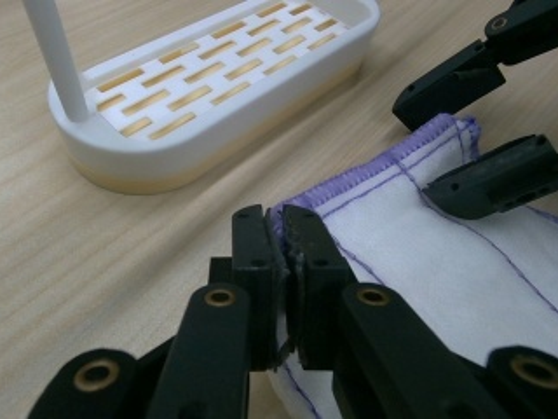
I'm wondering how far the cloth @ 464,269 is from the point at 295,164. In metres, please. 0.073 m
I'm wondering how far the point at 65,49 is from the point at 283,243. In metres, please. 0.082 m
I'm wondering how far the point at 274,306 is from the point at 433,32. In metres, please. 0.224 m
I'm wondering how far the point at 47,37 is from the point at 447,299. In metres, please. 0.137 m
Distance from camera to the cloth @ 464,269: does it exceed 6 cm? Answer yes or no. Yes
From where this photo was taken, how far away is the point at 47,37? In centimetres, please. 9.6 cm
